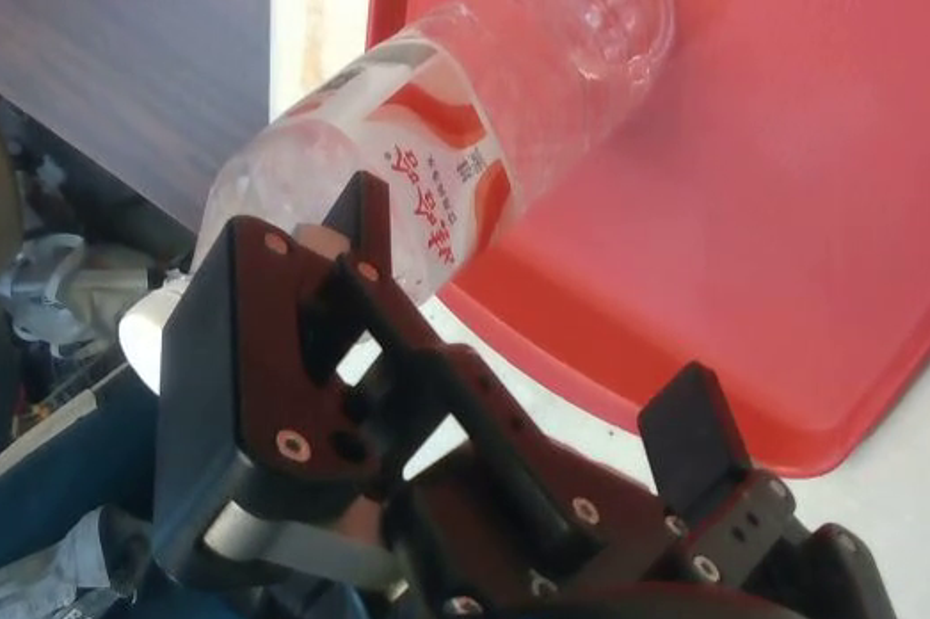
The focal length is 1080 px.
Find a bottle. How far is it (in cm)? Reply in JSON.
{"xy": [477, 105], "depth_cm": 31.9}
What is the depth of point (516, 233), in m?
0.504
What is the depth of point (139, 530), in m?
2.123
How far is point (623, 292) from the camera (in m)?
0.482
